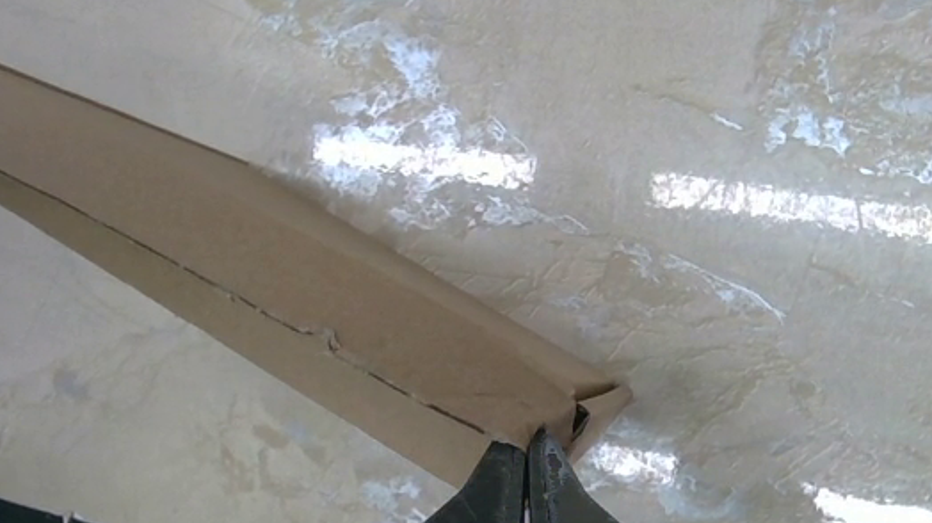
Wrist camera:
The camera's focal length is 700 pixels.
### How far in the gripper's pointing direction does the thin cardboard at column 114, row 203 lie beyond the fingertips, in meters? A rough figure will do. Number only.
0.07

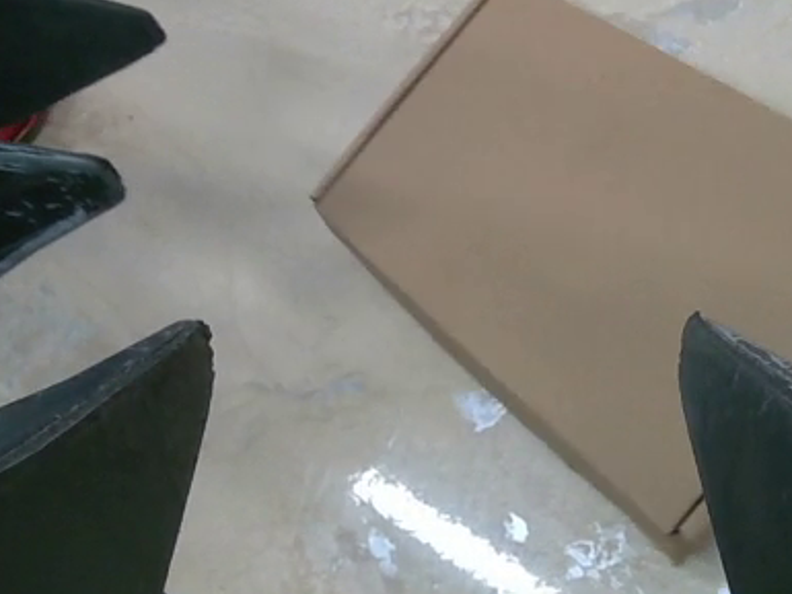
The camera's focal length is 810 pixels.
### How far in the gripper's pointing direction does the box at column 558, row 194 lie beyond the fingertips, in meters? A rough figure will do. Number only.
0.12

